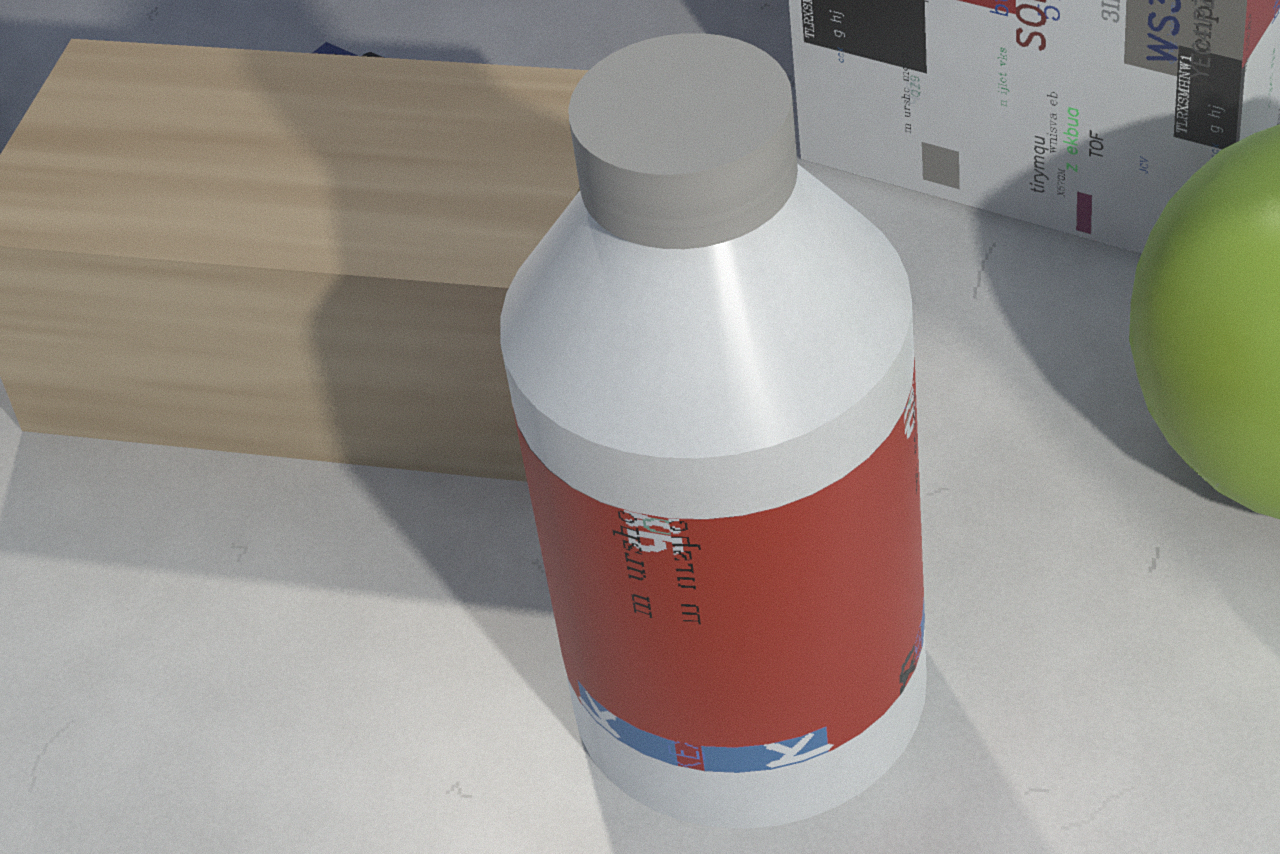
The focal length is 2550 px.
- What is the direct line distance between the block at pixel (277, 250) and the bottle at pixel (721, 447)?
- 5.0 inches.
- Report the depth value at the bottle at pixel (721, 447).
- 13.7 inches.
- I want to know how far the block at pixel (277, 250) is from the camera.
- 17.5 inches.
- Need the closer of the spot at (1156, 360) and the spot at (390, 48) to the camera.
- The spot at (1156, 360).
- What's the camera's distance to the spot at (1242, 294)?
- 15.8 inches.
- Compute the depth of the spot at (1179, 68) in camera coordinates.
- 18.0 inches.
